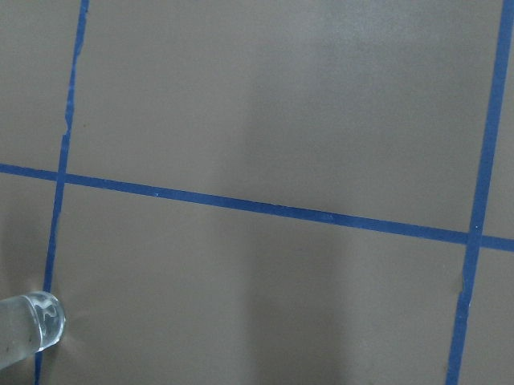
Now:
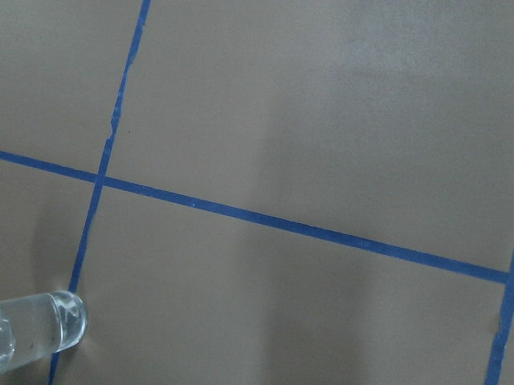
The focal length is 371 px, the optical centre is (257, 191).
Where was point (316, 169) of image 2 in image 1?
[274, 147]
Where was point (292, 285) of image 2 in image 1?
[261, 264]
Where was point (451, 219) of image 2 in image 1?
[410, 185]
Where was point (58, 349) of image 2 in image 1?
[39, 348]
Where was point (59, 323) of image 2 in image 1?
[37, 324]
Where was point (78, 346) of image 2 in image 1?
[59, 344]
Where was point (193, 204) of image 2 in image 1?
[156, 194]
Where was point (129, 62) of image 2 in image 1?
[76, 53]
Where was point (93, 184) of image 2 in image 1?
[55, 182]
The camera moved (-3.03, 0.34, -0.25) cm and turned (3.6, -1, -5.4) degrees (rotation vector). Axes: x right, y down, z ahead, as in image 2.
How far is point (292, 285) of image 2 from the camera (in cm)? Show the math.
In image 1: (261, 264)
Lens distortion: small
With the camera's turn undone = (261, 264) rotated by (-3.6, 1, 5.4) degrees = (259, 289)
Parallax in x = 259 - 292 = -33 px
Pixels from centre = 259 - 257 = 2 px
Depth = (focal length * move right - pixels from centre * move ahead) / parallax = (371 * (-3.03) - 2 * (-0.25)) / (-33) = (-1124.13 - (-0.5)) / (-33) = -1123.63 / (-33) = 34.0 cm
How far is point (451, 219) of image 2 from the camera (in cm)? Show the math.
In image 1: (410, 185)
Lens distortion: small
With the camera's turn undone = (410, 185) rotated by (-3.6, 1, 5.4) degrees = (417, 223)
Parallax in x = 417 - 451 = -34 px
Pixels from centre = 417 - 257 = 160 px
Depth = (focal length * move right - pixels from centre * move ahead) / parallax = (371 * (-3.03) - 160 * (-0.25)) / (-34) = (-1124.13 - (-40)) / (-34) = -1084.13 / (-34) = 31.9 cm
